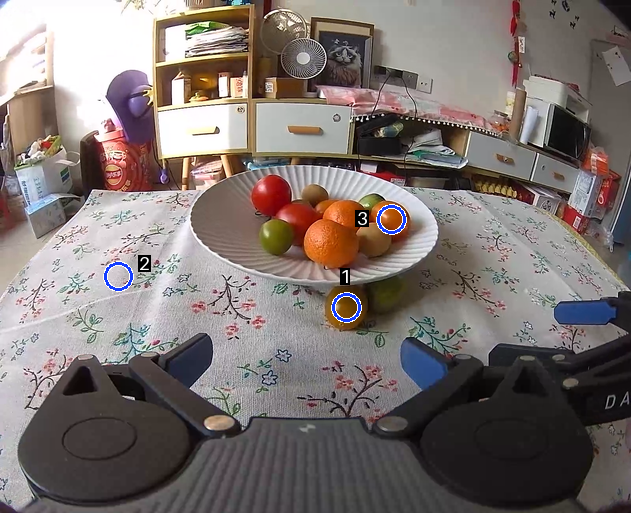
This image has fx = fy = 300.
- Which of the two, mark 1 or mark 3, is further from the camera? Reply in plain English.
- The more distant is mark 3.
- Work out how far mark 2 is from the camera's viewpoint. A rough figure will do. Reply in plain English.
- 21 cm.
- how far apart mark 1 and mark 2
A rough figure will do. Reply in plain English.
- Somewhere around 19 cm.
